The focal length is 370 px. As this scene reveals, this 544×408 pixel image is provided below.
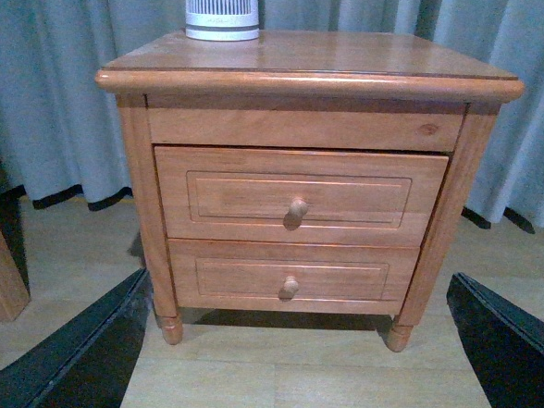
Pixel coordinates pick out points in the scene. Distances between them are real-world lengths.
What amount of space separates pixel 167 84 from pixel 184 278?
290mm

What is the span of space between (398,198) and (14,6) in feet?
2.758

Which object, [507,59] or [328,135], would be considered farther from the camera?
[507,59]

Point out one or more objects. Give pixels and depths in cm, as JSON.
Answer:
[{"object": "knob", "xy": [297, 209], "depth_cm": 49.0}]

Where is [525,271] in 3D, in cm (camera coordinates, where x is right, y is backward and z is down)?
(58.4, -85.1, 15.6)

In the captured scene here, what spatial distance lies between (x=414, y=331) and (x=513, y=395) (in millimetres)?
670

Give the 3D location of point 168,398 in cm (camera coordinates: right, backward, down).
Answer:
(-15.9, -55.8, 29.9)

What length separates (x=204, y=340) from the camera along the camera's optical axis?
0.644 metres

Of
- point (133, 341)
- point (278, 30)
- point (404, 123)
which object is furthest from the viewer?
point (278, 30)

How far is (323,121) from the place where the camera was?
1.389 ft

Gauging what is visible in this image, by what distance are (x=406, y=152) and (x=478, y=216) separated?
728 millimetres

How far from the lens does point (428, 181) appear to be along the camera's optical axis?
0.473 metres

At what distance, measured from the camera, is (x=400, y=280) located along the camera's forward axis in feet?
1.836

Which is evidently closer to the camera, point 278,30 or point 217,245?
point 217,245

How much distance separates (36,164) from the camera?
906mm

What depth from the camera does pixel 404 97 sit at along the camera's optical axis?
0.403 m

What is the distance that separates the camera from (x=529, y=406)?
0.247ft

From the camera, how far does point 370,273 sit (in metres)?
0.553
